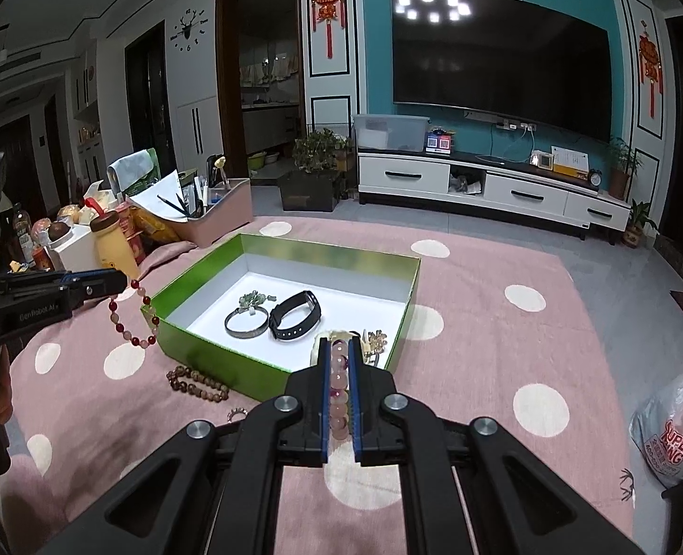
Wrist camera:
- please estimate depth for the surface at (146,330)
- ~349 mm
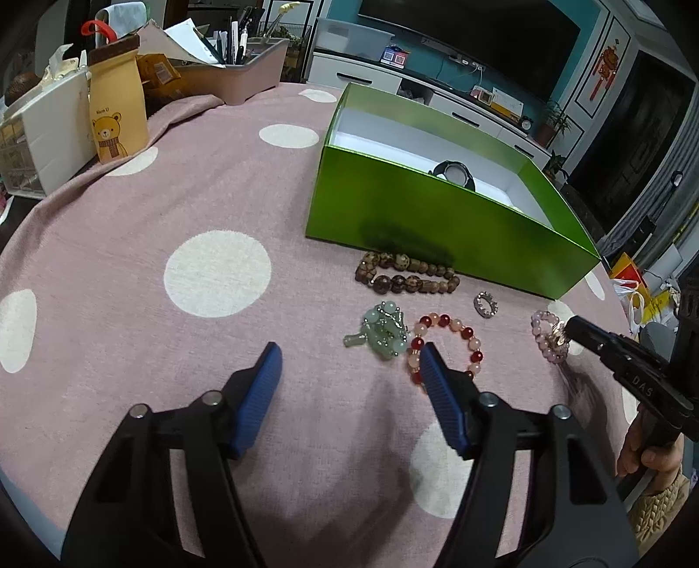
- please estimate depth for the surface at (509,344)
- ~182 mm
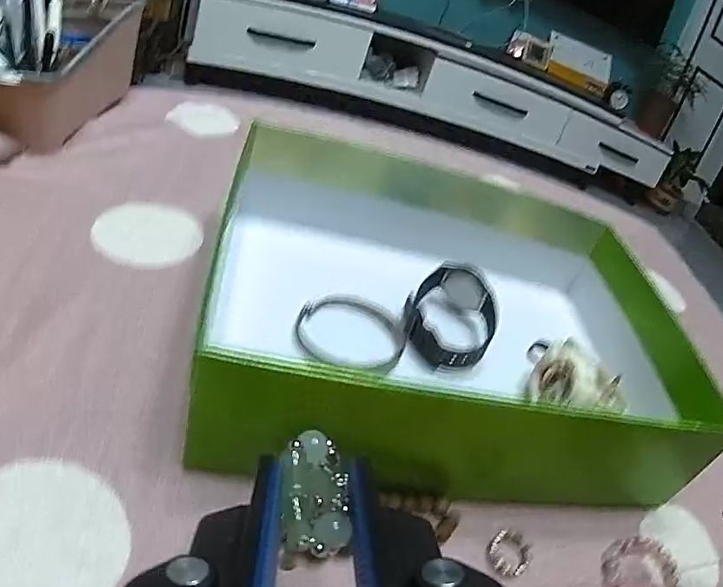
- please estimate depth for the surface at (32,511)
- ~165 mm
